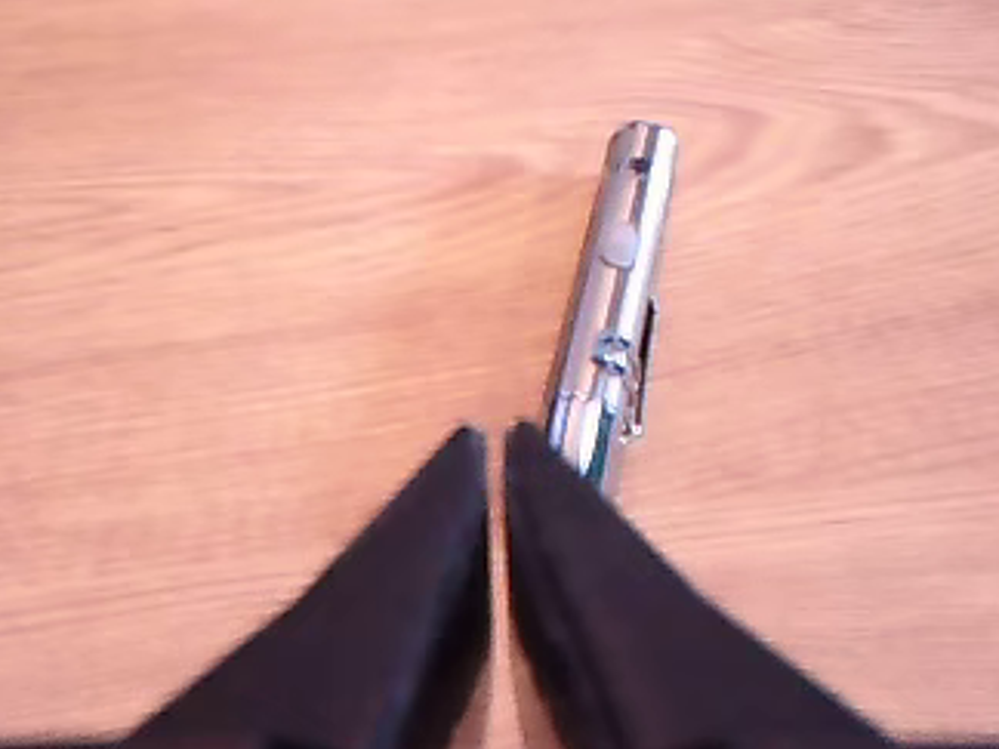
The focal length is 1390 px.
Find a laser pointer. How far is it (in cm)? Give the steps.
Location: (612, 312)
Edge pixels: (574, 296), (655, 312)
Span in the image = sqrt((655 - 574)^2 + (312 - 296)^2) = 83 px
True span ≈ 1.8 cm
Depth = focal length * true span / span in the image = 1390 * 1.8 / 83 = 30.1 cm
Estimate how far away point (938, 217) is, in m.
0.324
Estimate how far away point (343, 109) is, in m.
0.364
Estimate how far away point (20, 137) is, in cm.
35.9
